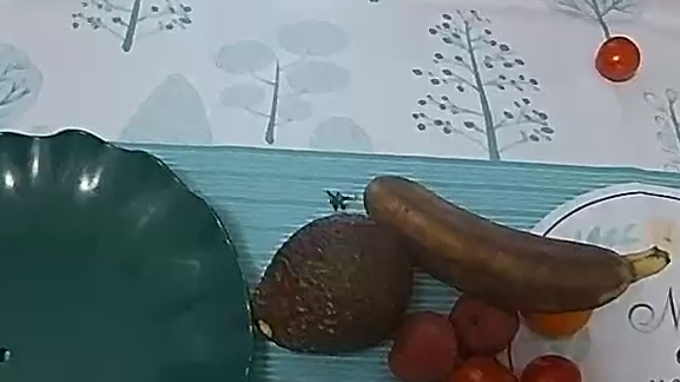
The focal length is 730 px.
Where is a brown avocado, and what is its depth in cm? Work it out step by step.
Pixel: (332, 284)
Endpoints: (299, 353), (376, 223)
Apparent size = √((376 - 299)² + (353 - 223)²) = 151 px
Actual size ≈ 6.5 cm
Depth = focal length · actual size / apparent size = 730 · 6.5 / 151 = 31.4 cm
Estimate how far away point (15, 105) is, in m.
0.418
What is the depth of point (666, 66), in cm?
45.7
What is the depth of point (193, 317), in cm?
33.0
